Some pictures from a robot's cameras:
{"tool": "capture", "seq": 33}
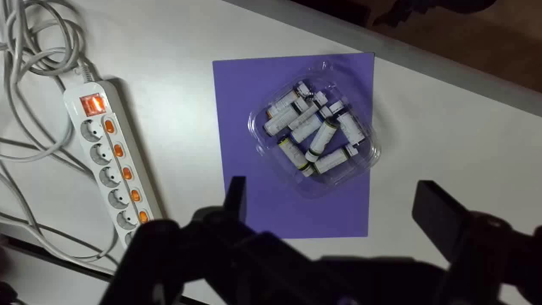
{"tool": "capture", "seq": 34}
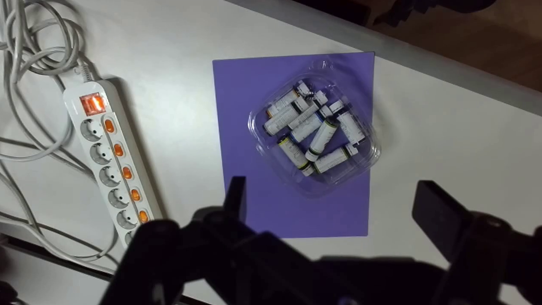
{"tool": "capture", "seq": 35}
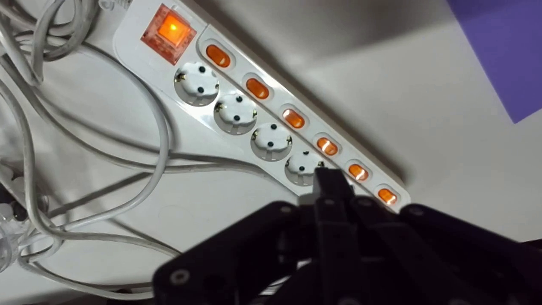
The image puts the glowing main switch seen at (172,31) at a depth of 25 centimeters.
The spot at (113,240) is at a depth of 39 centimeters.
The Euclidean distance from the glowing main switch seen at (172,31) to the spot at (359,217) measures 21 centimeters.
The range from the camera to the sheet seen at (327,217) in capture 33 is 57 centimeters.
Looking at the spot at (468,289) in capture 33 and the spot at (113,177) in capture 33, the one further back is the spot at (113,177) in capture 33.
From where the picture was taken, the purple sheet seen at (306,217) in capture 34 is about 58 centimeters away.
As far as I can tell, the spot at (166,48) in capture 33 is 51 centimeters from the camera.
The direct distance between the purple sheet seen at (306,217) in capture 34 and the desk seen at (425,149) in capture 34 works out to 24 centimeters.
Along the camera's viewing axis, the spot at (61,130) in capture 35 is 32 centimeters out.
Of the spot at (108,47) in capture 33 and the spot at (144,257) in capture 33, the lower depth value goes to the spot at (144,257) in capture 33.
